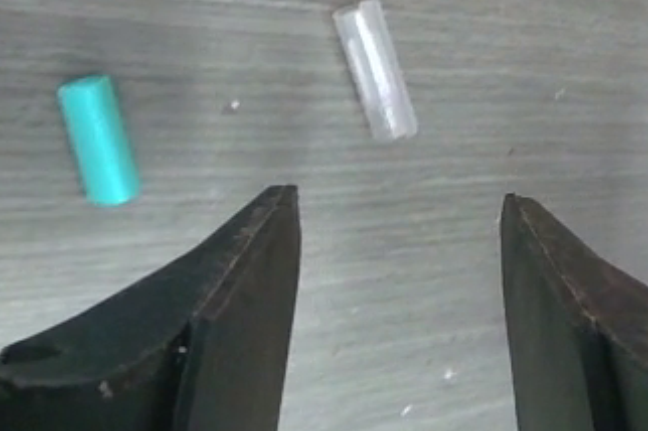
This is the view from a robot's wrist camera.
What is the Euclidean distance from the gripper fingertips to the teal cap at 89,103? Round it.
The teal cap at 89,103 is 8 cm away.
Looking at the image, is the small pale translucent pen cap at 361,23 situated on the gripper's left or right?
Left.
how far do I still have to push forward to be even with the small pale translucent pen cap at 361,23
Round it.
Close to 8 cm.
